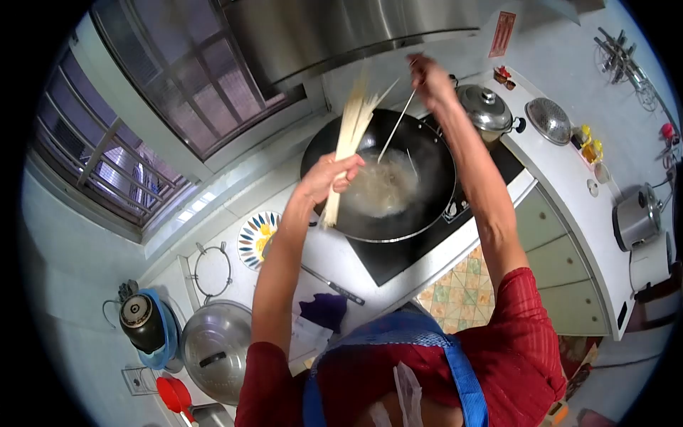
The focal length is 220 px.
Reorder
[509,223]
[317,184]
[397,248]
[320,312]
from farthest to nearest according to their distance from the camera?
[397,248] > [320,312] > [317,184] > [509,223]

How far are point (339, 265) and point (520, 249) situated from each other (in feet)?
1.701

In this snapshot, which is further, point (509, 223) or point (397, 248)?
point (397, 248)

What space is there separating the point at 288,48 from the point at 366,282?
897 mm

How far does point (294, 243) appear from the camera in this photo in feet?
1.158

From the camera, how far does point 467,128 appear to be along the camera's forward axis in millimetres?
285

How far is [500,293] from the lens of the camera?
0.732 feet

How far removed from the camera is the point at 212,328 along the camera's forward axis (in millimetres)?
525

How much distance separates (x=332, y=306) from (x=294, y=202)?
39.3 centimetres

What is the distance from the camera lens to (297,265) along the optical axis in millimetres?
356

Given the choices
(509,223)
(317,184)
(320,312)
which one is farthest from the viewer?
(320,312)

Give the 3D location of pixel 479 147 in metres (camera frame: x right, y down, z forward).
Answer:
(0.185, -0.096, 0.284)

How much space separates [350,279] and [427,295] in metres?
0.855

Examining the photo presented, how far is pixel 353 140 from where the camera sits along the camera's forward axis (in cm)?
37.3

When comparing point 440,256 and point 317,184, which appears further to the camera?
point 440,256

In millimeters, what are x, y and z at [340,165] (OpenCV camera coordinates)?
(-29, -79, 371)

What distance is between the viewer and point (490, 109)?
0.570 m

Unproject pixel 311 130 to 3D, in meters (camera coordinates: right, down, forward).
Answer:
(-0.153, -0.268, 0.681)

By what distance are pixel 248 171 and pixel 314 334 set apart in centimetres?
54.3

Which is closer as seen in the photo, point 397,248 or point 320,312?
point 320,312

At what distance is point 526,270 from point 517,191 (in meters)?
0.654

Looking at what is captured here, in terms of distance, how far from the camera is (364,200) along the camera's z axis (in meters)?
0.627

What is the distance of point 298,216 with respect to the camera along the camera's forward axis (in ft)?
1.184
